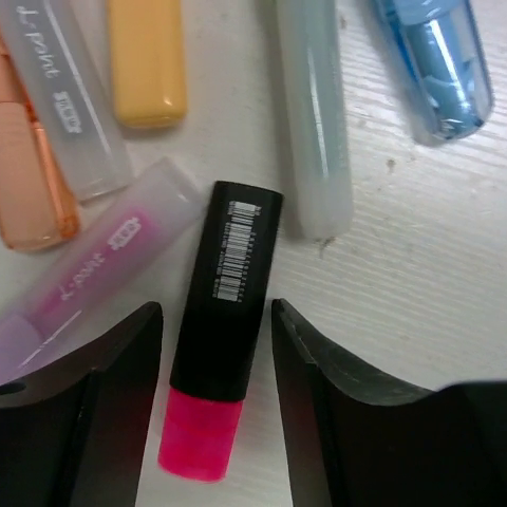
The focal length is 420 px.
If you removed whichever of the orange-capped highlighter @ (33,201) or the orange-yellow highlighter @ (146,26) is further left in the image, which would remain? The orange-yellow highlighter.
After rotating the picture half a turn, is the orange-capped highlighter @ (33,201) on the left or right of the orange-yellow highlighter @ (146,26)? Right.
